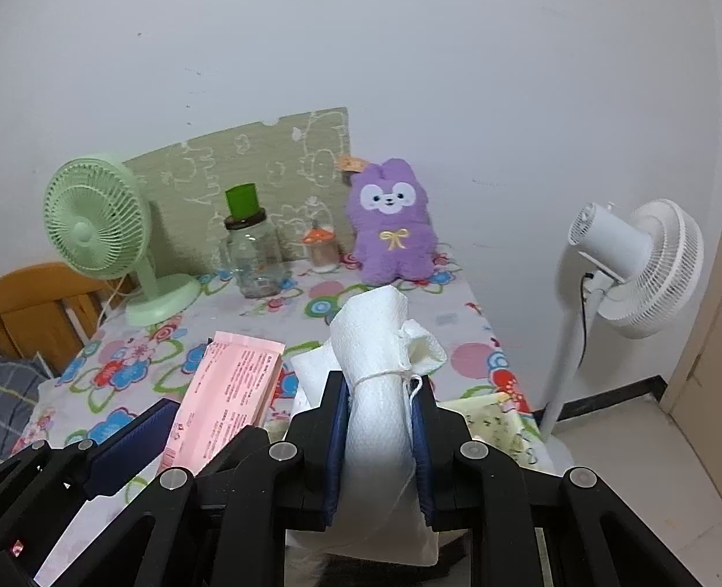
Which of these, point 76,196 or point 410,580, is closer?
point 410,580

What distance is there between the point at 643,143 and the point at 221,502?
929 mm

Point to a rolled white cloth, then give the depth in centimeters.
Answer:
(380,394), 9.6 centimeters

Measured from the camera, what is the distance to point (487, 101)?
56.4 centimetres

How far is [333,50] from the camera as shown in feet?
1.705

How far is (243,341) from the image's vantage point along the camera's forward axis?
0.495 feet

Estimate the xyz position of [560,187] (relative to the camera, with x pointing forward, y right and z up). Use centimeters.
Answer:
(64.2, 41.6, 22.4)

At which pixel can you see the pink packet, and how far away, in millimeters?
[232, 394], 135 millimeters

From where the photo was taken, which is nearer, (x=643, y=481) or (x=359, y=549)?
(x=359, y=549)

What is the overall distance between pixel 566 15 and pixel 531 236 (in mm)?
495

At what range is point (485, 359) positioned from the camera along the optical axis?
0.397 m

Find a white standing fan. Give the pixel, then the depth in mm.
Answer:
[629, 267], 520 mm

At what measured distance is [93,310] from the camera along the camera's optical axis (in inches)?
28.79

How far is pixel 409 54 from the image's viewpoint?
0.524 meters

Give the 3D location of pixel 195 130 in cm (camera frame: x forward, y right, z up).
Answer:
(58.0, -32.0, 31.0)

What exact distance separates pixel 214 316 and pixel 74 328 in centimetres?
62.6

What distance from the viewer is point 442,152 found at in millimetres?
616

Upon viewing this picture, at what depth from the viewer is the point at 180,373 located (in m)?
0.445

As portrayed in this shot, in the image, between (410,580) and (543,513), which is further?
(410,580)

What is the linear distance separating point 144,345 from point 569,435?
4.096ft
